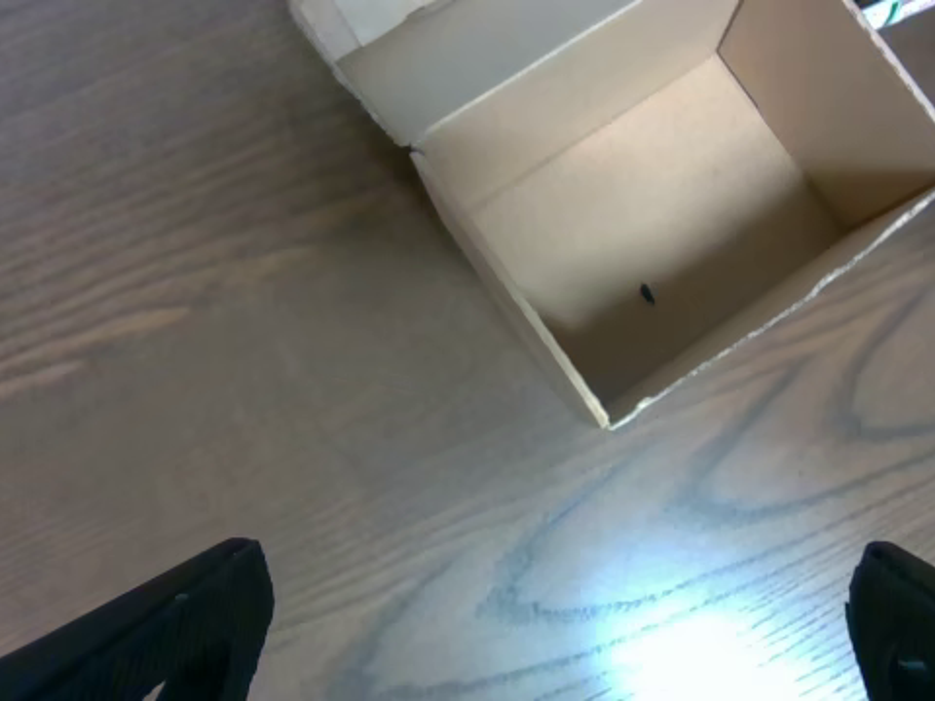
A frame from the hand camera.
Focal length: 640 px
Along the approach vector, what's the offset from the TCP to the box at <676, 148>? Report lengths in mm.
Along the gripper's pointing direction, the box at <676, 148> lies ahead of the fingertips by 303 millimetres.
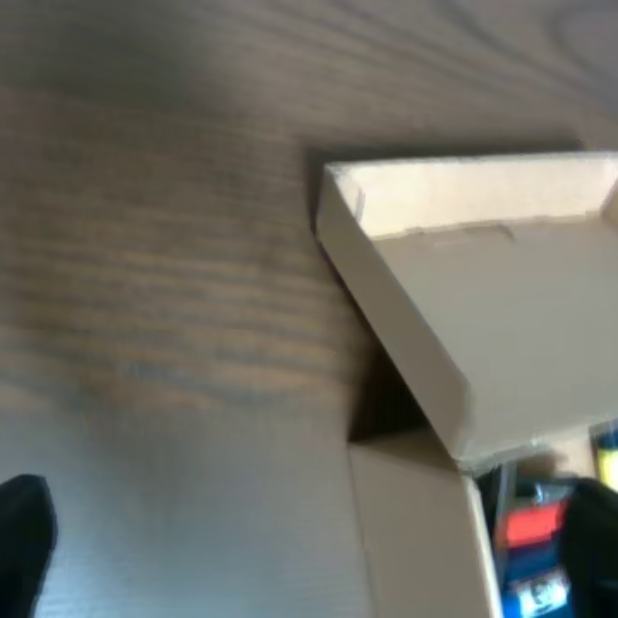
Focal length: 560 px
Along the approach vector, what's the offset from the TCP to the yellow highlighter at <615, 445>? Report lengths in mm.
Along the gripper's pointing direction, the yellow highlighter at <615, 445> lies ahead of the fingertips by 194 millimetres.
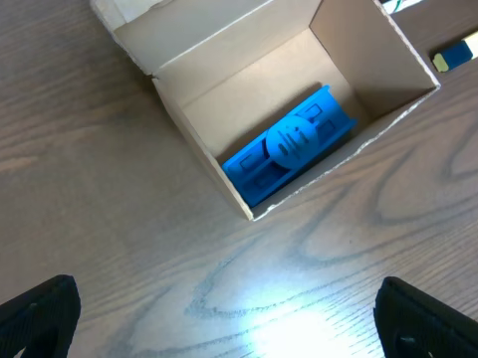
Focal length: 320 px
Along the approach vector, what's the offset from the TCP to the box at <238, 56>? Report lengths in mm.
Along the gripper's pointing direction, the box at <238, 56> lies ahead of the fingertips by 278 millimetres.
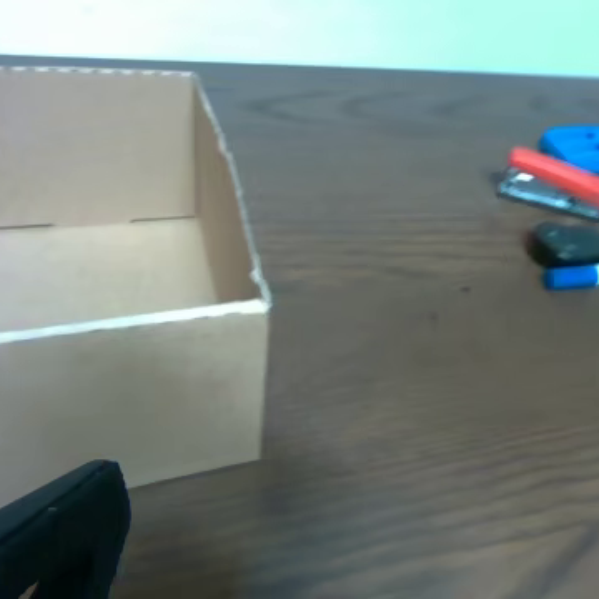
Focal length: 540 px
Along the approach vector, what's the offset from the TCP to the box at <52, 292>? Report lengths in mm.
Along the gripper's pointing direction, the box at <52, 292> lies ahead of the fingertips by 198 millimetres.
